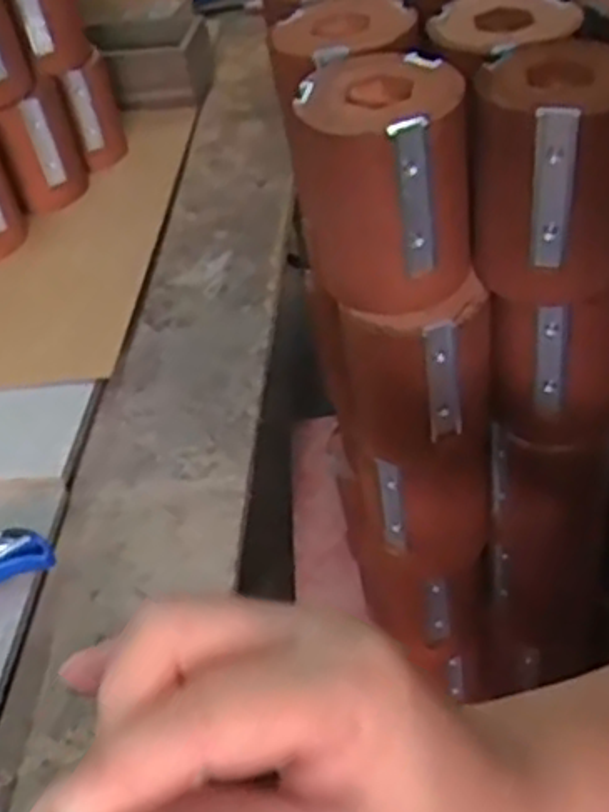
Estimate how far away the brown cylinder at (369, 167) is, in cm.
47.1
